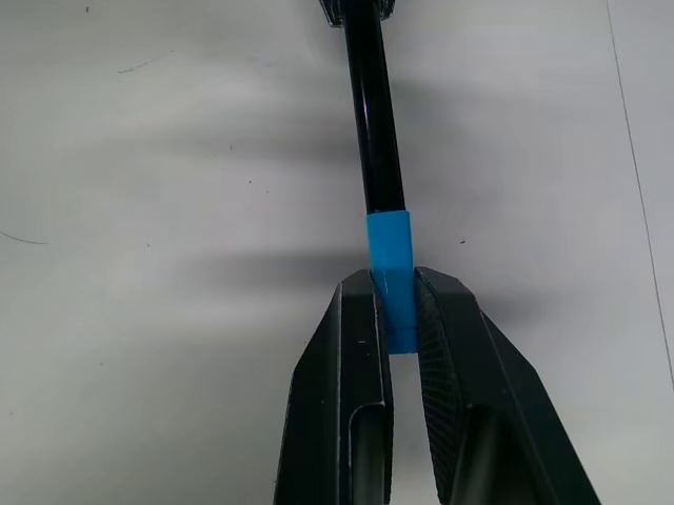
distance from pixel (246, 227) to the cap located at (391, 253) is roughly 6.4 cm
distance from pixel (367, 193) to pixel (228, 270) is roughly 6.1 cm
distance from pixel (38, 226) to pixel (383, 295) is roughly 11.1 cm
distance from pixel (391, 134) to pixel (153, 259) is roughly 8.6 cm
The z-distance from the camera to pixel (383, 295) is 9.2 cm.
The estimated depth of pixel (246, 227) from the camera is 14.1 cm.
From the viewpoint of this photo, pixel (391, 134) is 9.9 cm away.
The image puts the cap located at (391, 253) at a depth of 9.4 cm.
